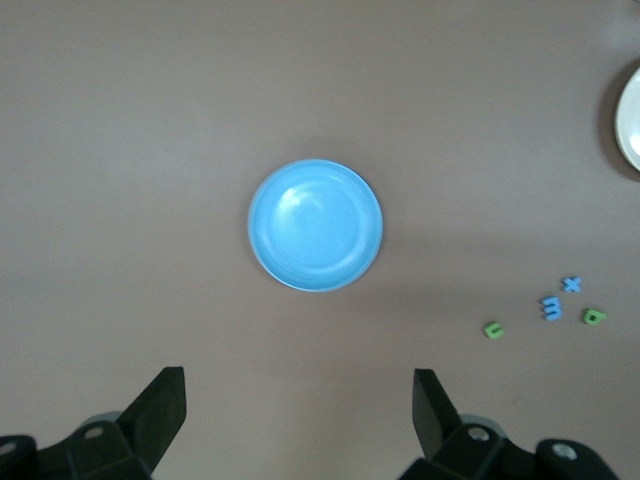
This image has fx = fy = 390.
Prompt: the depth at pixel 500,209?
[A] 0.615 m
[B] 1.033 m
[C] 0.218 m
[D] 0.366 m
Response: [A] 0.615 m

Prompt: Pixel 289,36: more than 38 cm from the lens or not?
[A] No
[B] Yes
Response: [B] Yes

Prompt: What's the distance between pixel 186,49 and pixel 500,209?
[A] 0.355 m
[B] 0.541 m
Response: [B] 0.541 m

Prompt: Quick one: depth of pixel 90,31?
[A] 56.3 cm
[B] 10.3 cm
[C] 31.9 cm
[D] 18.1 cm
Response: [A] 56.3 cm

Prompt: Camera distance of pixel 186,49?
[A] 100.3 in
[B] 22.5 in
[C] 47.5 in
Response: [B] 22.5 in

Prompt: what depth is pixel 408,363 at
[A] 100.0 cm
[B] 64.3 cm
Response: [B] 64.3 cm

